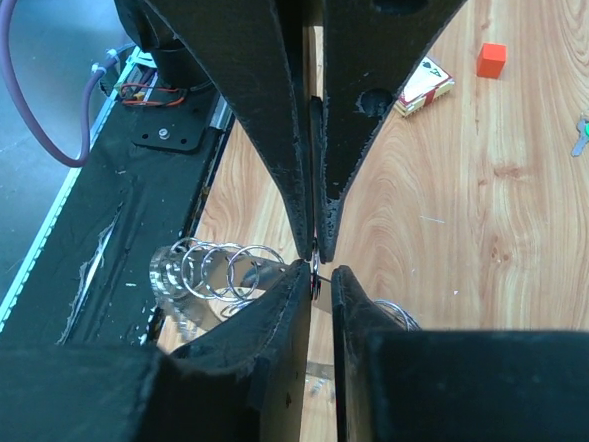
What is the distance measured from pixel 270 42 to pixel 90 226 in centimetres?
38.5

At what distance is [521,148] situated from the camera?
1.360 ft

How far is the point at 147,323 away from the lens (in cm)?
36.9

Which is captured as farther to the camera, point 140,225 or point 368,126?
point 140,225

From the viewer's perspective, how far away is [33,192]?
1.426 ft

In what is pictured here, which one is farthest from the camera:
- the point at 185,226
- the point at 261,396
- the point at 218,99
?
the point at 218,99

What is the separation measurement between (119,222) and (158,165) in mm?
67

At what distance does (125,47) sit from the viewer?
51.6 cm

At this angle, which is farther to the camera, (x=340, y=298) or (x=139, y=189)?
(x=139, y=189)

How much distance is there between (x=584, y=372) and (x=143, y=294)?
0.384 metres

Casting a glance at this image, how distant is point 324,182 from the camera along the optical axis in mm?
116

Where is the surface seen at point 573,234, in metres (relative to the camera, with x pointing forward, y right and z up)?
(0.369, 0.256, -0.012)

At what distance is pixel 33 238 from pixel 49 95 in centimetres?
17.3

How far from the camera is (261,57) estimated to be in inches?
3.09

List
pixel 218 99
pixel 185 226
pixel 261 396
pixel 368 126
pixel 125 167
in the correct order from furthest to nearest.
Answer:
1. pixel 218 99
2. pixel 125 167
3. pixel 185 226
4. pixel 368 126
5. pixel 261 396

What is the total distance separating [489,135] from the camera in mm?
425

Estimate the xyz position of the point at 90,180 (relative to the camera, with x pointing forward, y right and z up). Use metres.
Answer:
(0.434, -0.196, 0.039)

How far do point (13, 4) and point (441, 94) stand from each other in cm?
37.9

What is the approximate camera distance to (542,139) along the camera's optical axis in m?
0.417

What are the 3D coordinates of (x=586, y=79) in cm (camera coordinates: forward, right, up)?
(44.9, 32.8, 16.0)

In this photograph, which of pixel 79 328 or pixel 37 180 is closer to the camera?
pixel 79 328

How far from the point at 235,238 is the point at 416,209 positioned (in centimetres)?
17.0

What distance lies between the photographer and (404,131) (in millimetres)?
435
